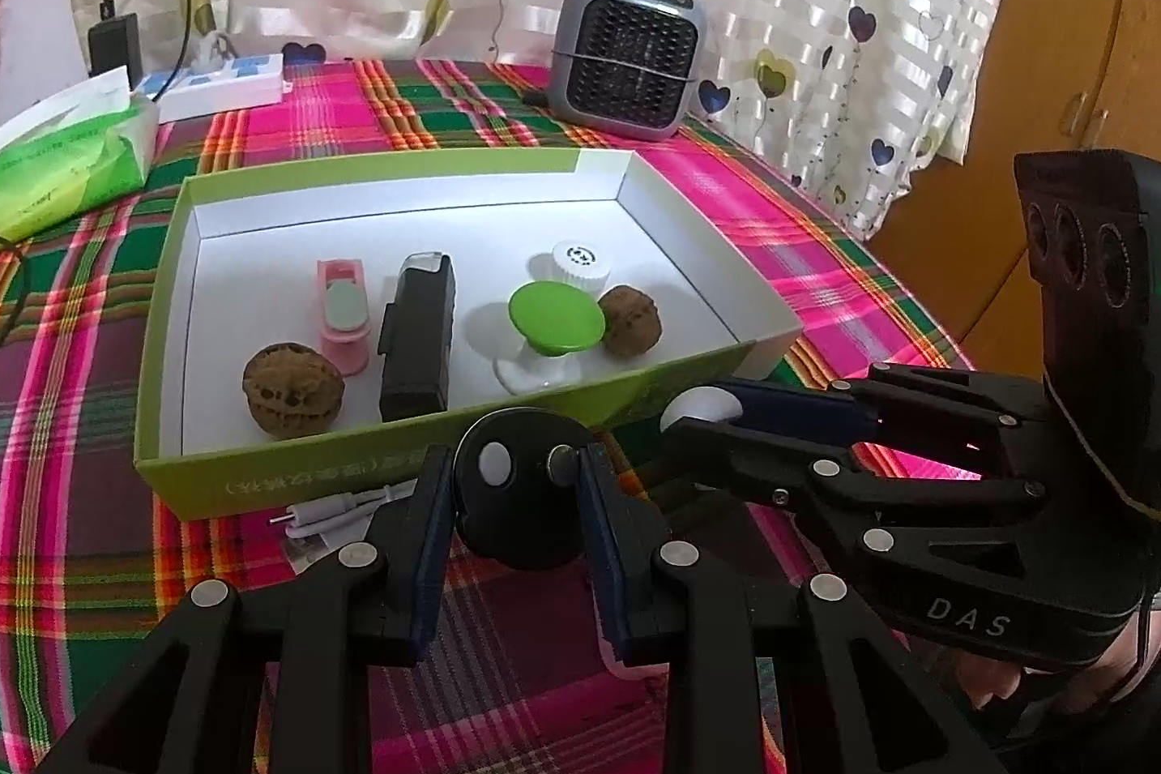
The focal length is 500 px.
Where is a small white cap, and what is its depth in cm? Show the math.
Position in the image: (576, 266)
Opposite edges: (552, 255), (608, 275)
Span in the image = sqrt((608 - 552)**2 + (275 - 255)**2) = 59 px
Actual span ~ 2.6 cm
Depth = focal length * actual span / span in the image = 500 * 2.6 / 59 = 22.0 cm
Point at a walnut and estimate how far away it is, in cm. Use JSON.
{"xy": [292, 387], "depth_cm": 13.5}
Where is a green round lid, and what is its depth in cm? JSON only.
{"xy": [553, 317], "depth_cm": 16.7}
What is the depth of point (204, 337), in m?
0.17
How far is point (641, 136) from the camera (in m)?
0.39
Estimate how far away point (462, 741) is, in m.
0.10
